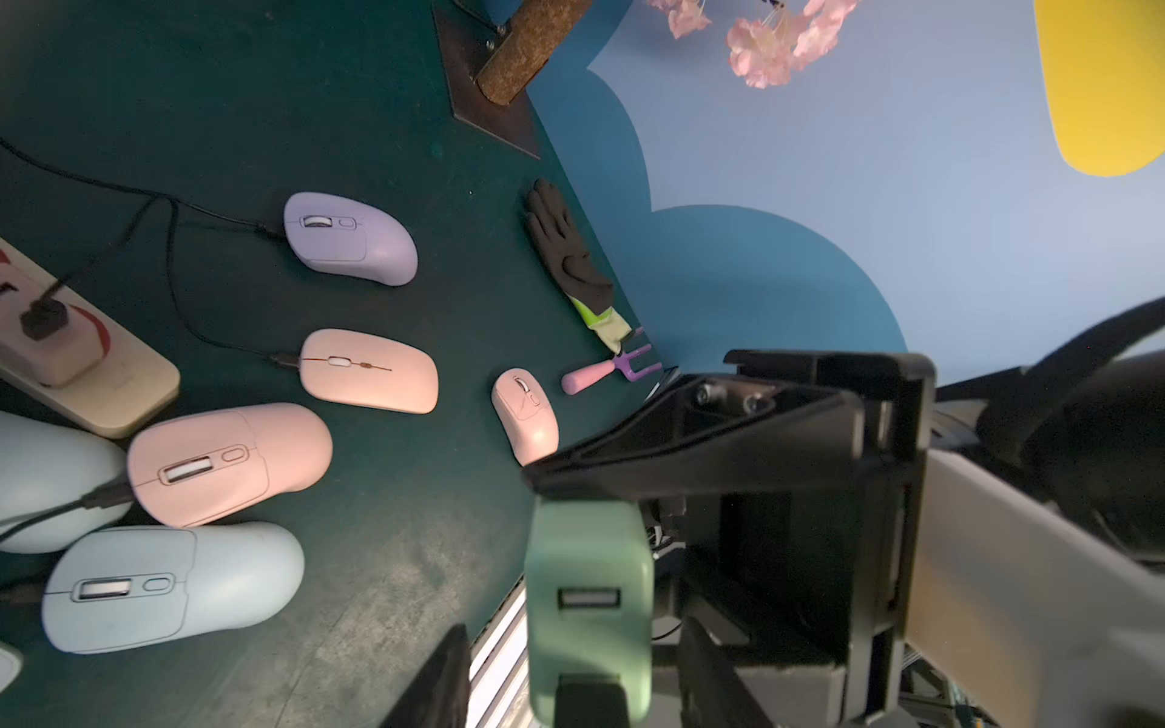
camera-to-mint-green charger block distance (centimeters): 8.4
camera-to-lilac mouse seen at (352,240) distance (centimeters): 33.0
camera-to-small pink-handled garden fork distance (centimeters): 55.7
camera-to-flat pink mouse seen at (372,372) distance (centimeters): 32.6
